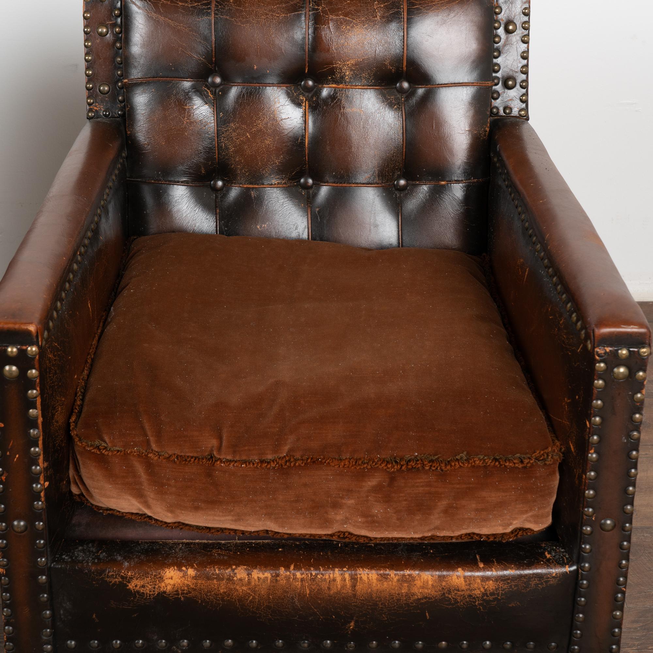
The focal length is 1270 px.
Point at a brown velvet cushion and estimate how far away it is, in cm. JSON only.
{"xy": [309, 393], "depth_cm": 147.5}
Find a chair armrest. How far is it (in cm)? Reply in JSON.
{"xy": [568, 239], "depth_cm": 150.1}
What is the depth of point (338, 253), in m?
1.799
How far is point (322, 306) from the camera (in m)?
1.661
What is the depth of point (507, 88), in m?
1.886
